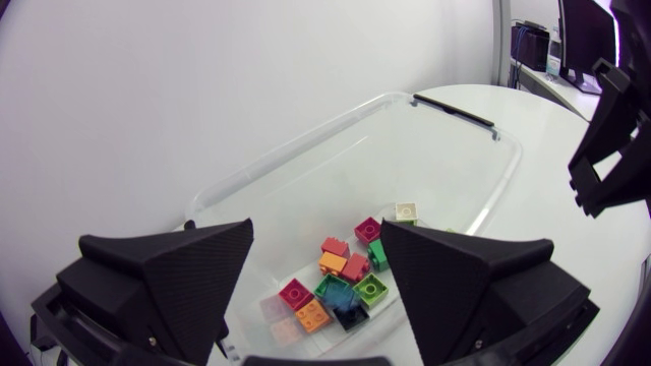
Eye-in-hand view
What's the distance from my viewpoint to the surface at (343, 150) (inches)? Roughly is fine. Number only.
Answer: 11
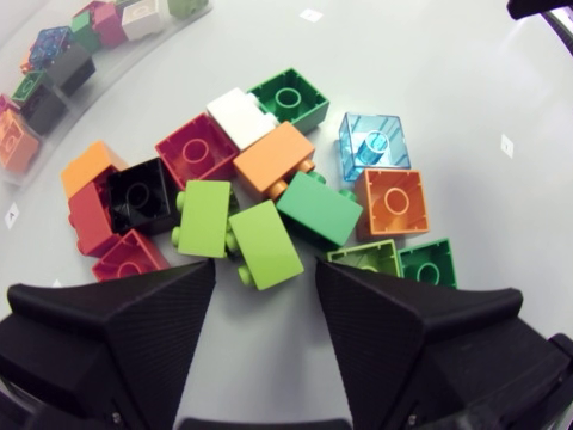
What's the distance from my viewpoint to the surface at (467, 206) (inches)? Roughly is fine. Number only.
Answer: 6
